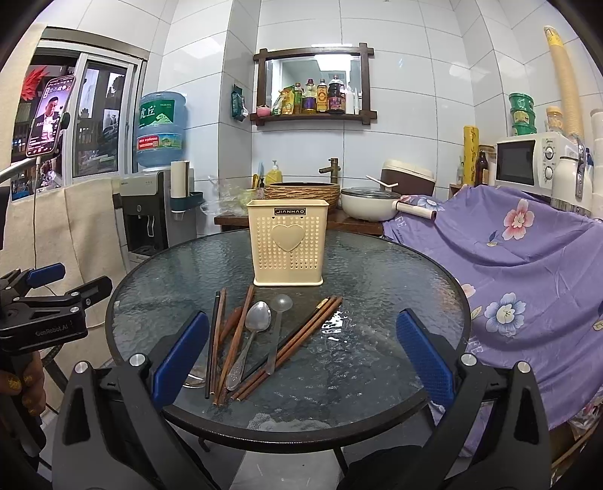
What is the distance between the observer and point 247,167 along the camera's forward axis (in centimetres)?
140.5

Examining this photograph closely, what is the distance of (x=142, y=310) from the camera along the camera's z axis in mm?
329

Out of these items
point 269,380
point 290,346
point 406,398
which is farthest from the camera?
point 290,346

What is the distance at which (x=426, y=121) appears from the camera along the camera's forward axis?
114.1 cm

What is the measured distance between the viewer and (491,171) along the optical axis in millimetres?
833

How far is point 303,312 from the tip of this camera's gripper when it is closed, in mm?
242

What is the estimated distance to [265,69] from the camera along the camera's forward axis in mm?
1218

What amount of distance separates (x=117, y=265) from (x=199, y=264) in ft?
2.79

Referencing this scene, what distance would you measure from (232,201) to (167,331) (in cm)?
91.1

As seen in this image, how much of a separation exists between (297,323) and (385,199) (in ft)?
2.48

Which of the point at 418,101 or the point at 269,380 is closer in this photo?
the point at 269,380

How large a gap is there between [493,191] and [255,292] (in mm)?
1050

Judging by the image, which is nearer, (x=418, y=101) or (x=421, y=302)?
(x=421, y=302)

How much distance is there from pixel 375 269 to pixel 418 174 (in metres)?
0.80

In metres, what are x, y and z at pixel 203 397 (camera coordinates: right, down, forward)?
(-0.103, 0.163, 0.190)

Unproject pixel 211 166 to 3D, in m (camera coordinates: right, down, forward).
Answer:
(-0.457, -0.395, 1.088)

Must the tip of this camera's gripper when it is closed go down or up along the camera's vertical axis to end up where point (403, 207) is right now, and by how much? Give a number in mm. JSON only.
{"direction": "up", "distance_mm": 186}

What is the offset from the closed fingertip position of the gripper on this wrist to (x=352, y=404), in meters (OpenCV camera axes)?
(0.052, 0.128, 0.061)

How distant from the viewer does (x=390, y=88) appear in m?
1.12

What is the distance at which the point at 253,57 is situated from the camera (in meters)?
1.19

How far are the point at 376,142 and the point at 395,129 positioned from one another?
0.15 metres

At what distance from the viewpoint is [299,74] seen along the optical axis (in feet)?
4.00

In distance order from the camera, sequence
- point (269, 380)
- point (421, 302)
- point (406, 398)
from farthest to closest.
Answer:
point (421, 302) > point (269, 380) > point (406, 398)

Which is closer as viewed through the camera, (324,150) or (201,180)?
(201,180)

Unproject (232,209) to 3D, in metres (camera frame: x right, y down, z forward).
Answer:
(-0.343, -0.170, 1.125)

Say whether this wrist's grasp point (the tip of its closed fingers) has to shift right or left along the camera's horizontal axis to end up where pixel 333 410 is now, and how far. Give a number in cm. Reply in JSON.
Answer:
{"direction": "right", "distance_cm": 3.2}

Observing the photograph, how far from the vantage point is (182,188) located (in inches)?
36.72
